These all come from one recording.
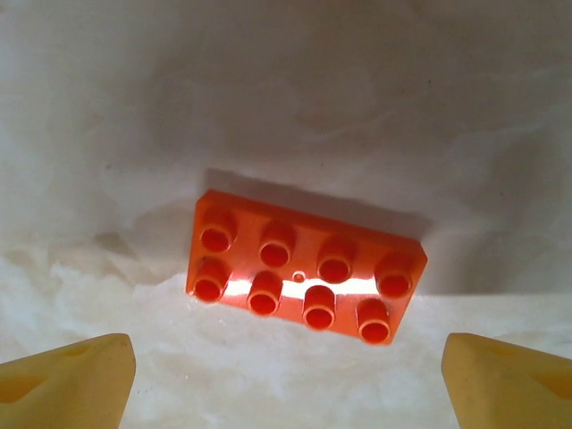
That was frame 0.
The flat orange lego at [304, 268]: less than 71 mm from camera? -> nope
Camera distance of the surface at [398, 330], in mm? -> 113
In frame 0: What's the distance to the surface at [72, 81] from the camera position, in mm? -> 94
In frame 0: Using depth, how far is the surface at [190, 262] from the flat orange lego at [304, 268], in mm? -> 34
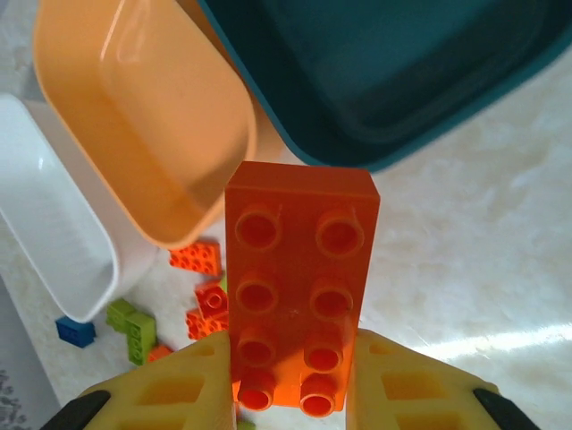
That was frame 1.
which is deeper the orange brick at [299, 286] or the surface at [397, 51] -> surface at [397, 51]
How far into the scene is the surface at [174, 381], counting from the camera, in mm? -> 71
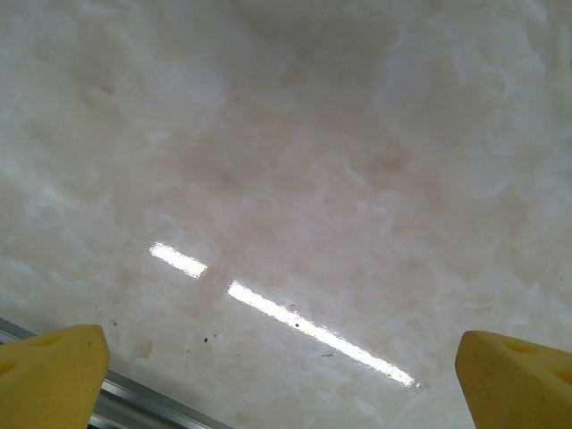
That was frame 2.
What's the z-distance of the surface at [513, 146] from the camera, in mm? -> 192
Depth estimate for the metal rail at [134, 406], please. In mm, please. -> 224
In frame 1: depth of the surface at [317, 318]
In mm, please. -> 80
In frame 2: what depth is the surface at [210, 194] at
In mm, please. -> 194
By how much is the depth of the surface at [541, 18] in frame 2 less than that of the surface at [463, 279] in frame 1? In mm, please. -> 62
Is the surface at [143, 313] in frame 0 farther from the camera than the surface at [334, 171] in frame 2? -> nope
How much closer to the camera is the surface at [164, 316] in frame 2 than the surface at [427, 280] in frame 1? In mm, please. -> 44
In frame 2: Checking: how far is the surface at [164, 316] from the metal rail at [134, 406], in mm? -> 69
